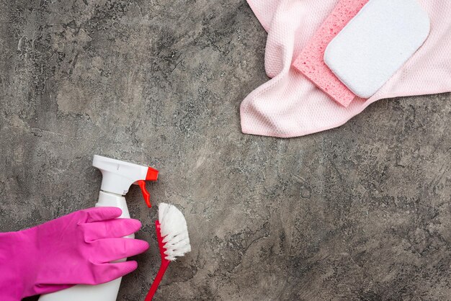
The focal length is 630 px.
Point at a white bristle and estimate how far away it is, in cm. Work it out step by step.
Location: (173, 231)
Endpoints: (167, 204), (179, 255)
Apparent size = sqrt((179 - 167)^2 + (255 - 204)^2) = 52 px
Actual size ≈ 7.6 cm
Distance = focal length * actual size / apparent size = 630 * 7.6 / 52 = 92.1 cm
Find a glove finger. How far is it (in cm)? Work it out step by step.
Location: (110, 228)
Endpoints: (84, 232), (140, 225)
Apparent size = sqrt((140 - 84)^2 + (232 - 225)^2) = 56 px
Actual size ≈ 8.0 cm
Distance = focal length * actual size / apparent size = 630 * 8.0 / 56 = 90.0 cm
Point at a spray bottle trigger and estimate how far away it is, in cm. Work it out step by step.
Location: (145, 192)
Endpoints: (140, 180), (150, 207)
Apparent size = sqrt((150 - 140)^2 + (207 - 180)^2) = 29 px
Actual size ≈ 4.1 cm
Distance = focal length * actual size / apparent size = 630 * 4.1 / 29 = 89.1 cm
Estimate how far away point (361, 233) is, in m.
0.937
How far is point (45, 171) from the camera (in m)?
0.963
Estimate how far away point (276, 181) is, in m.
0.941
